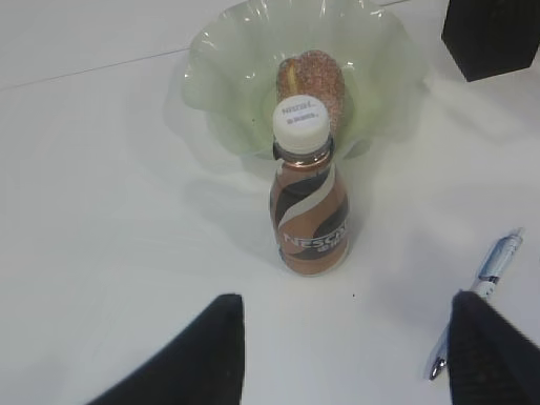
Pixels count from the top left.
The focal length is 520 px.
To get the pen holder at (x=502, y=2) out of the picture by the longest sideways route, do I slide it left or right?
left
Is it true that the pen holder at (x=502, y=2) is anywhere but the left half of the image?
yes
